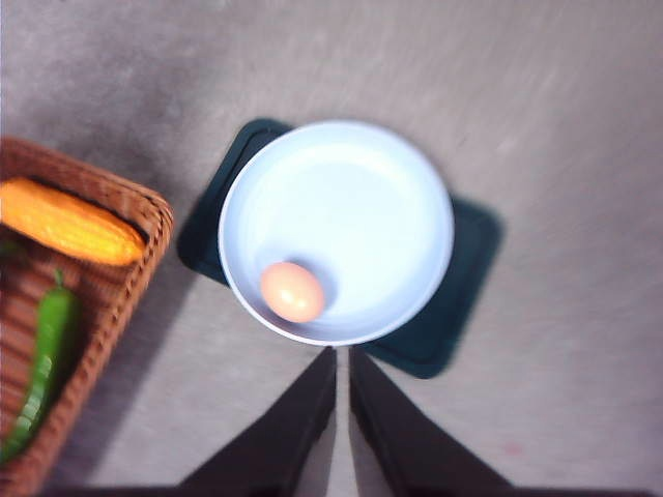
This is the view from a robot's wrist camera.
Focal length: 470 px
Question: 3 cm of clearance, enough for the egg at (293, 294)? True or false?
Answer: False.

